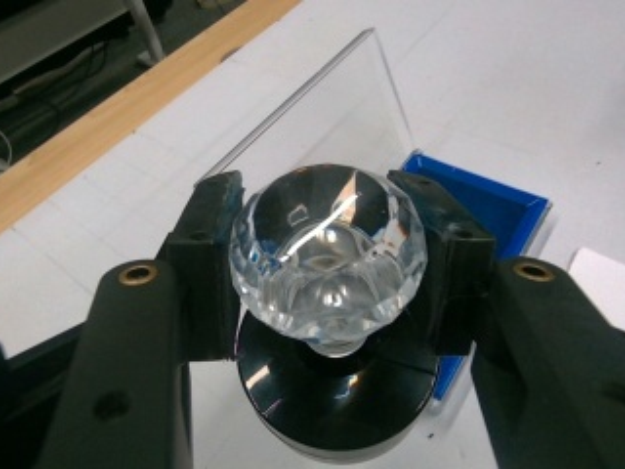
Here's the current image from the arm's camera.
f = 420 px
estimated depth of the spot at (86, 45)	1693 millimetres
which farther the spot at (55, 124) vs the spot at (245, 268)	The spot at (55, 124)
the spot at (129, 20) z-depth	1713 millimetres
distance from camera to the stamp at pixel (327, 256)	90 millimetres
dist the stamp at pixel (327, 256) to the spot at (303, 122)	136 millimetres
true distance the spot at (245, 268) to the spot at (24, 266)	262 millimetres
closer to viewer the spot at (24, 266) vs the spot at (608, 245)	The spot at (608, 245)
